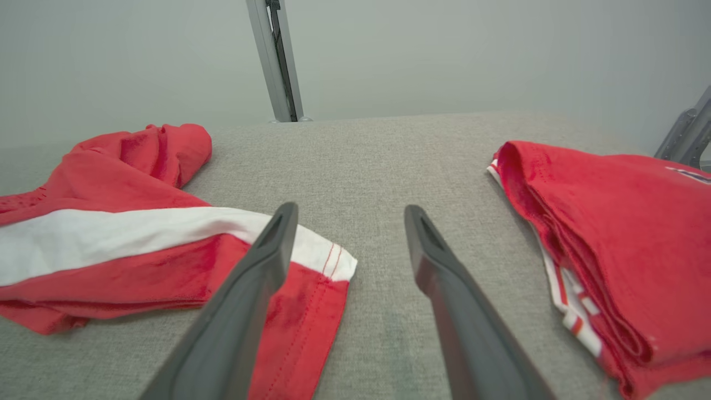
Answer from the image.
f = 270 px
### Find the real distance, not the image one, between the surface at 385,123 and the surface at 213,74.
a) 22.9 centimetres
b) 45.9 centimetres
b)

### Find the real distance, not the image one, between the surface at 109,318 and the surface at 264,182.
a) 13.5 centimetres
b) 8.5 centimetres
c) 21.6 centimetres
a)

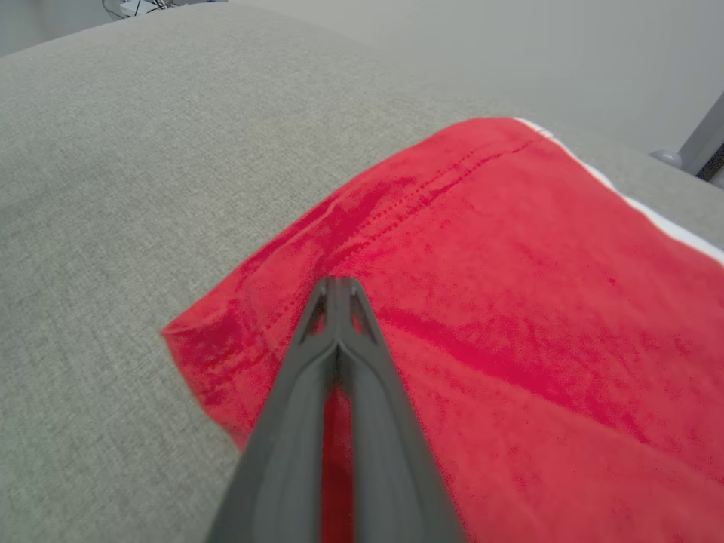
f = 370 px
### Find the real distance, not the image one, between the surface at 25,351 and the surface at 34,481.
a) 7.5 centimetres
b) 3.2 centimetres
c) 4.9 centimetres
c)

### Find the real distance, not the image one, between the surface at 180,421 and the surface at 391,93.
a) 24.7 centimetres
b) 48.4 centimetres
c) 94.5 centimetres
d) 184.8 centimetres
a)

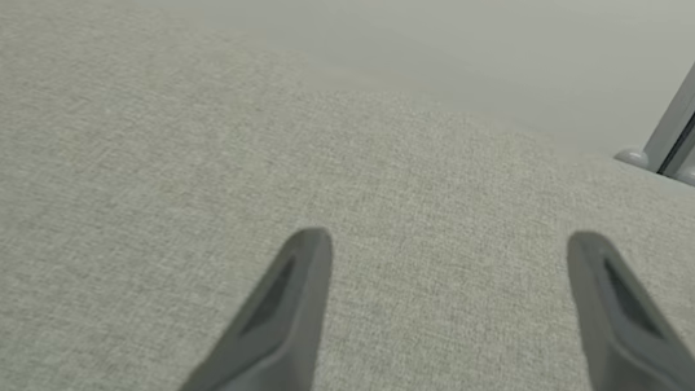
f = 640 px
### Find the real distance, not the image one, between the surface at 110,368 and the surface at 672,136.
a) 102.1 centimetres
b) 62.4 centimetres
b)

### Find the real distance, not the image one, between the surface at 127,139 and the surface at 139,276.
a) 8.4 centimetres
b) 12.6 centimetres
a)

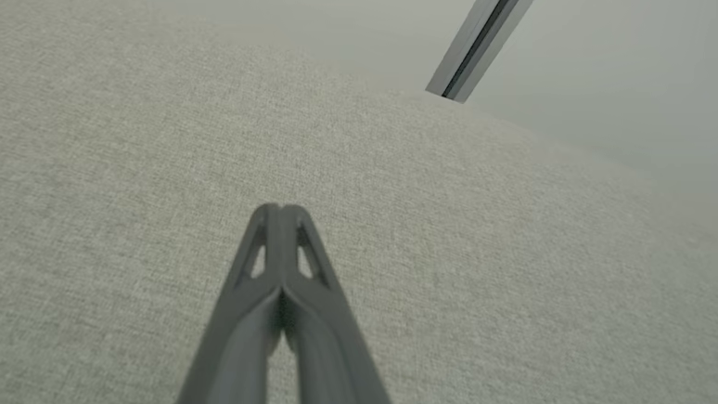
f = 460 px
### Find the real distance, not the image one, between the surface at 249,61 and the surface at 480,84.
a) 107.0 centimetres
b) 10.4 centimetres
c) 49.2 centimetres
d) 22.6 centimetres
c)

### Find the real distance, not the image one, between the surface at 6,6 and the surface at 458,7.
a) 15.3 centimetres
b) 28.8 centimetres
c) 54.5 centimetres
c)

